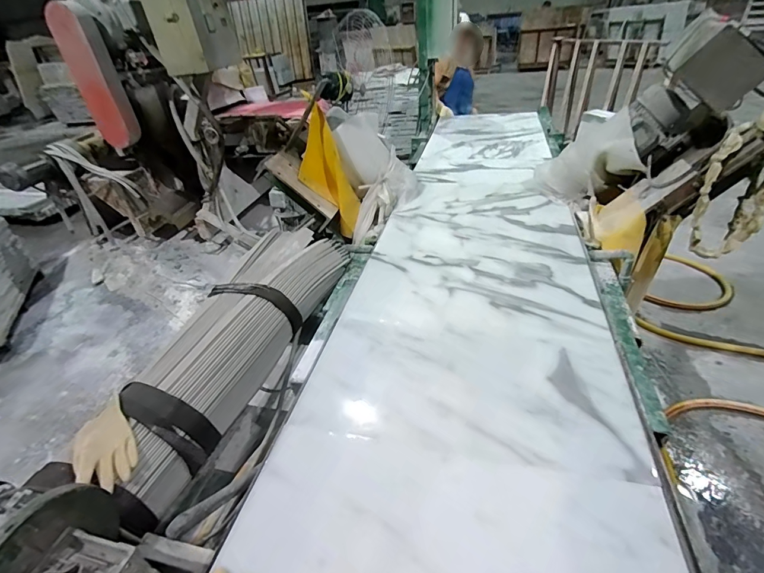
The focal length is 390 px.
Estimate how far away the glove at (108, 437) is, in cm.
80.6
